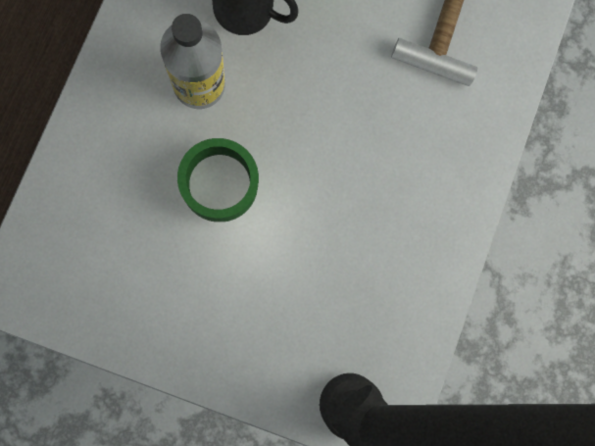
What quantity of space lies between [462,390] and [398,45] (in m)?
0.999

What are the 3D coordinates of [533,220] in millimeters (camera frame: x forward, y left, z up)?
(1560, -606, 8)

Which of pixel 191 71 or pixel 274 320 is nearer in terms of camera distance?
pixel 191 71

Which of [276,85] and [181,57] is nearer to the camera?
[181,57]

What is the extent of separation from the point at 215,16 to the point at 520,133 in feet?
1.415

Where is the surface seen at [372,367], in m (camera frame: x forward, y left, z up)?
(0.763, -0.095, -0.181)

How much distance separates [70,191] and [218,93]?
0.219m

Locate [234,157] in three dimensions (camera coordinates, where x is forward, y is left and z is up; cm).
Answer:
(76.5, 7.9, 8.2)

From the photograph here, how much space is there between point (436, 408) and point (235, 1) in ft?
1.615

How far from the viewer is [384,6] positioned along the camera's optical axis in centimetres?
81.5

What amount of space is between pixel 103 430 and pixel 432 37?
1141 mm

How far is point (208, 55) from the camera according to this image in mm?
650

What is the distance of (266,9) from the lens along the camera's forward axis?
2.450 ft

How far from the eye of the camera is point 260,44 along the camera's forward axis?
795mm

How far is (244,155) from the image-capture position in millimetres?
729

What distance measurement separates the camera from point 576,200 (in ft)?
5.170

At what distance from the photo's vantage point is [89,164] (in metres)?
0.759

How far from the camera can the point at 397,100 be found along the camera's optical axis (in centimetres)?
80.3

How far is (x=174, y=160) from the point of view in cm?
76.9

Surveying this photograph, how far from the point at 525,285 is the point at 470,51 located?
890 millimetres
